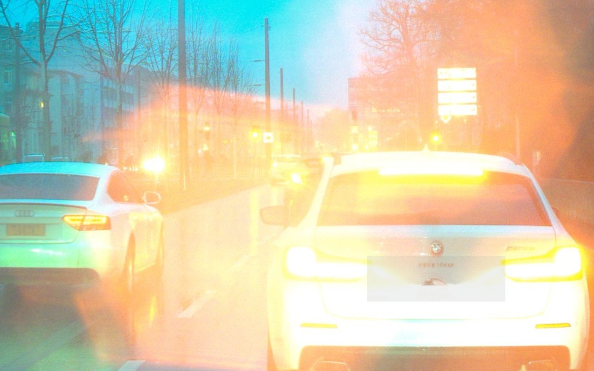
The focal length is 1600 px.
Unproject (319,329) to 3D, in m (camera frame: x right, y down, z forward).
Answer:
(0.11, 0.73, 8.17)

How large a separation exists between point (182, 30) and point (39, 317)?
37967 mm

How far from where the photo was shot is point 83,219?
14.9 m

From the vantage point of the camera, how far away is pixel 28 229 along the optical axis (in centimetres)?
1477

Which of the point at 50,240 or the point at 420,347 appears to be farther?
the point at 50,240

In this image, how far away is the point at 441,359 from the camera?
318 inches

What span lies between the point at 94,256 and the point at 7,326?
102 cm

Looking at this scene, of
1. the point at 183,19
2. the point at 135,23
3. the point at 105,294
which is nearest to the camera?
the point at 105,294

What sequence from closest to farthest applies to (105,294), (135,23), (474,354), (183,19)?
1. (474,354)
2. (105,294)
3. (135,23)
4. (183,19)

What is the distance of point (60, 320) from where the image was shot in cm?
1474

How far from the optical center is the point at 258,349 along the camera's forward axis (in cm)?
811

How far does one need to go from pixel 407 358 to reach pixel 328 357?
0.41 m

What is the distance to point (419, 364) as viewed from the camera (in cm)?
813

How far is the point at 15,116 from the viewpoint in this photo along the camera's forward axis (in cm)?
1488

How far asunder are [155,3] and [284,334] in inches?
1366

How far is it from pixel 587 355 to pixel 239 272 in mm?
1835

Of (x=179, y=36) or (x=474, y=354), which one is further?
(x=179, y=36)

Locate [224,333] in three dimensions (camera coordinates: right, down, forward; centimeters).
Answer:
(-37, 75, 818)

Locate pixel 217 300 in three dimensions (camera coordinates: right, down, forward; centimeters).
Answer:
(-41, 59, 823)

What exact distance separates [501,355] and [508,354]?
66mm

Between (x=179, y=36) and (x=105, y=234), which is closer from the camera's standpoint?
(x=105, y=234)

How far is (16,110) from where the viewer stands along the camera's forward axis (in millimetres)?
14821

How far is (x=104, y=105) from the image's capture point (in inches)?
586
